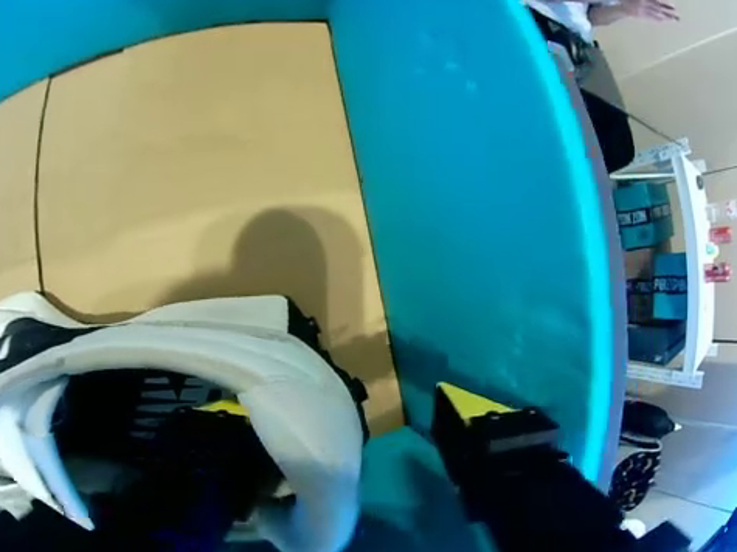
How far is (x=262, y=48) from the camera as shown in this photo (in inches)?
6.51

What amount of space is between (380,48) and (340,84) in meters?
0.06

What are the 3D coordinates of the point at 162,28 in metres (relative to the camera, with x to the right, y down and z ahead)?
(-0.132, -0.159, 0.133)

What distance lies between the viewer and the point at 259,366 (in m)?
0.08

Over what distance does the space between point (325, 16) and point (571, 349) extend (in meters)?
0.24

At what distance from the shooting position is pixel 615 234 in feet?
0.98

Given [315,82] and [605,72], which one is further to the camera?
[605,72]

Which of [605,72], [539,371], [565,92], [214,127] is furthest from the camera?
[605,72]

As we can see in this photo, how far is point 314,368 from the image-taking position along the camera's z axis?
0.285 feet

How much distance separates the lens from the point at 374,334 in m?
0.19

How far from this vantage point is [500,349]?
10.2cm

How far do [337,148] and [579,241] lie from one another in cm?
15.1

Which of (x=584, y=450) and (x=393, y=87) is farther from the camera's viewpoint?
(x=393, y=87)

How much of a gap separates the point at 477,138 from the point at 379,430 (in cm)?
17.3

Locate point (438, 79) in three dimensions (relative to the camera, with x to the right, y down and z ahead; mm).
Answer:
(25, -69, 99)

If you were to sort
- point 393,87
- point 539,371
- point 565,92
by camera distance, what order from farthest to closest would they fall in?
point 393,87, point 539,371, point 565,92

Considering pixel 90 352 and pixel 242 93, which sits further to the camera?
pixel 242 93

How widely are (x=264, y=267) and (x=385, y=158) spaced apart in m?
0.09

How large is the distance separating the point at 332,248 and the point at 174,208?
0.304 ft

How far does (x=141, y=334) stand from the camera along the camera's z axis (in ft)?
0.25

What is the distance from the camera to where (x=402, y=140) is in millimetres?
133

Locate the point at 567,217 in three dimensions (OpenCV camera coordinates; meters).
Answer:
(0.049, -0.014, 0.069)

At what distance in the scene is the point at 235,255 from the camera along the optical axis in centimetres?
16.4
